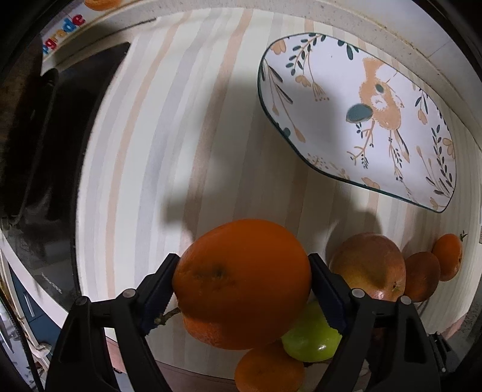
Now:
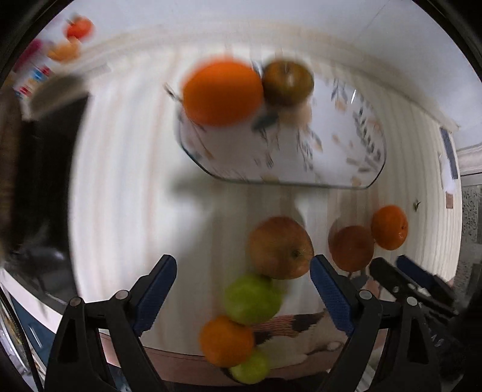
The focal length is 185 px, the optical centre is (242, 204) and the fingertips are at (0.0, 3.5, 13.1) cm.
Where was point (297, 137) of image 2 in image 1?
[389, 140]
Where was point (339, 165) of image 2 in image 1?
[422, 182]
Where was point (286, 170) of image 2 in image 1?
[380, 175]
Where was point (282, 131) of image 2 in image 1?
[376, 130]
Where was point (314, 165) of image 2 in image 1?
[403, 177]
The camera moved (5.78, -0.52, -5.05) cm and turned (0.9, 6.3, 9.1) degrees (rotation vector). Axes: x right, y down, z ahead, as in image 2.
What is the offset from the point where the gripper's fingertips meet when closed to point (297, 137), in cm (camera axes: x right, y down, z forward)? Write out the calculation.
In image 1: (389, 140)
Lens distortion: too large to triangulate
Depth by eye: about 20.3 cm
Right of the camera: about 6.4 cm
Down from the camera: about -8.0 cm
From the fingertips = (right, down, depth) - fingertips = (6.4, -8.0, 20.3) - (0.0, 3.5, 13.1) = (6.4, -11.5, 7.2) cm
Between the fingers? no
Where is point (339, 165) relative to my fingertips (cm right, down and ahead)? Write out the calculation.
In image 1: (422, 182)
Lens distortion: too large to triangulate
Depth by eye: about 20.6 cm
Right of the camera: about 12.1 cm
Down from the camera: about -4.8 cm
From the fingertips = (right, down, depth) - fingertips = (12.1, -4.8, 20.6) - (0.0, 3.5, 13.1) = (12.1, -8.3, 7.5) cm
Between the fingers? no
